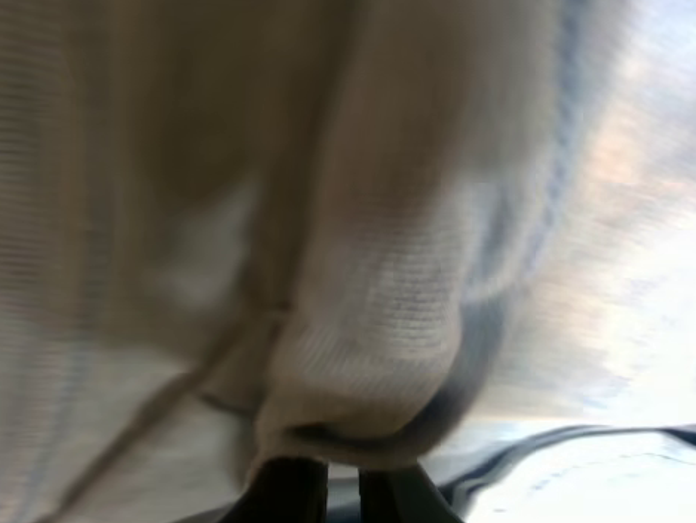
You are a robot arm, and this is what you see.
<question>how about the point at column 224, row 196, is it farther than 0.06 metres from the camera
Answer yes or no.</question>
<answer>yes</answer>
